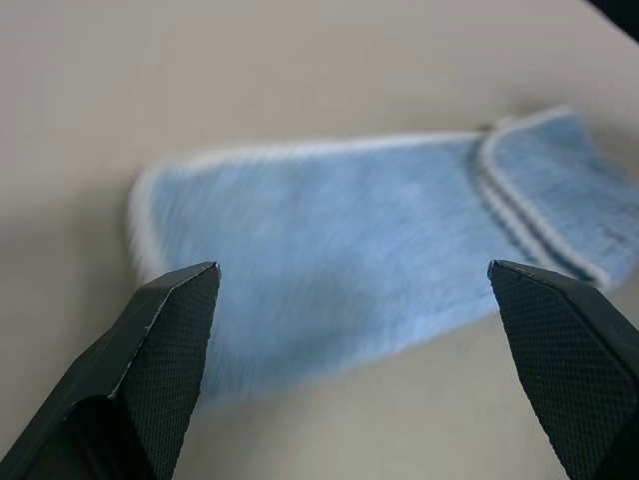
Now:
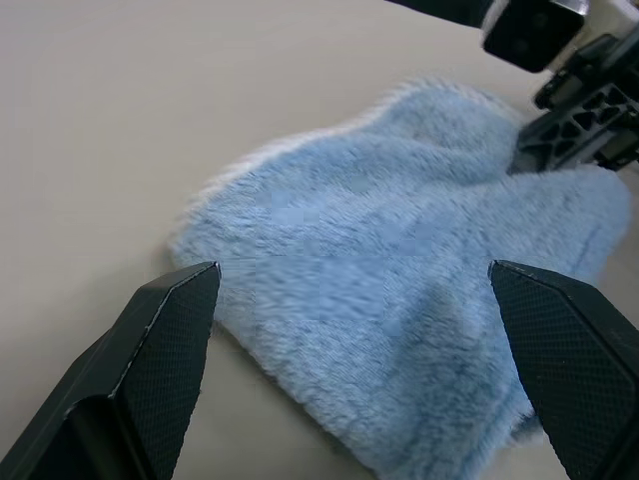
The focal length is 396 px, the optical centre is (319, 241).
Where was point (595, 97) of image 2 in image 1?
out of view
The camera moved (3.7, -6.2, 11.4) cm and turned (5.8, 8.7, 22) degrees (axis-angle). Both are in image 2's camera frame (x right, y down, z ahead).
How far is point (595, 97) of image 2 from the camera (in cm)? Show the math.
In image 1: out of view, so can't triangulate
Estimated depth ≈ 17.4 cm
